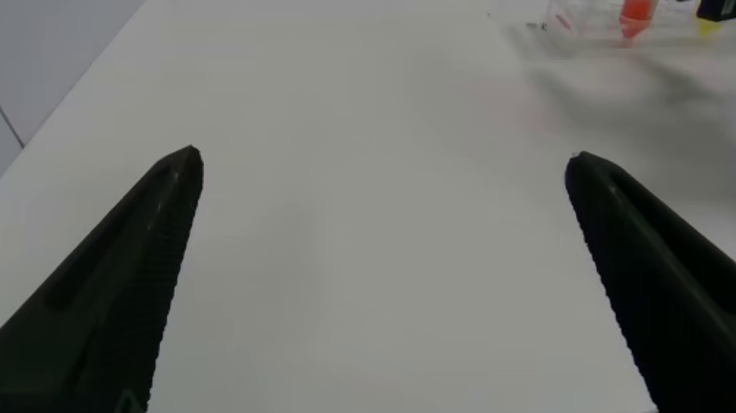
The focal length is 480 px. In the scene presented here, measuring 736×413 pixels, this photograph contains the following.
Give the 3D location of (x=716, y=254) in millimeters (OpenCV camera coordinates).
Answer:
(59, 8, 85)

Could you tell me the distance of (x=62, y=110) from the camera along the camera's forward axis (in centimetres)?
39.0

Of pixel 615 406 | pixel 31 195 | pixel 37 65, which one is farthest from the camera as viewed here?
pixel 37 65

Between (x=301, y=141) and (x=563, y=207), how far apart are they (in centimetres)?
19.3

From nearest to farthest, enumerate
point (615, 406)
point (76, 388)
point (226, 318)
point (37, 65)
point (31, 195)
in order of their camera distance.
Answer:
1. point (76, 388)
2. point (615, 406)
3. point (226, 318)
4. point (31, 195)
5. point (37, 65)

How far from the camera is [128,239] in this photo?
0.083m

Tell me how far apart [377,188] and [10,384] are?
0.278 meters

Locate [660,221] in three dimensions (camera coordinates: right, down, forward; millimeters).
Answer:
(55, 3, 93)

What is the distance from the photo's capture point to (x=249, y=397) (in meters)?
0.229

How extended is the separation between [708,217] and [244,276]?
0.296m

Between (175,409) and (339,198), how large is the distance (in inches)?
6.26

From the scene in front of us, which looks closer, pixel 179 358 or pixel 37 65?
pixel 179 358

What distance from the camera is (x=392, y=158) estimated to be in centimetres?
35.2

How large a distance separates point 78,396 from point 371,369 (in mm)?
191

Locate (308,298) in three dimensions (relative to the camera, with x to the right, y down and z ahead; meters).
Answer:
(-0.034, 0.051, 0.268)

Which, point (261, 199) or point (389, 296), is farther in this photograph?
point (261, 199)

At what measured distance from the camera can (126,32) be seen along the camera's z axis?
1.609ft

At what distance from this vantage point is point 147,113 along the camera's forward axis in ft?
1.272

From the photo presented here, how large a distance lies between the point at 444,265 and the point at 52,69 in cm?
36.4

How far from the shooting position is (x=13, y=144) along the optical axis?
1.120ft

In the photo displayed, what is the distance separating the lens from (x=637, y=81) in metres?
0.429

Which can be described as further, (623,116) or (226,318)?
(623,116)

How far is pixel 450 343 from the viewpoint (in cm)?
25.1
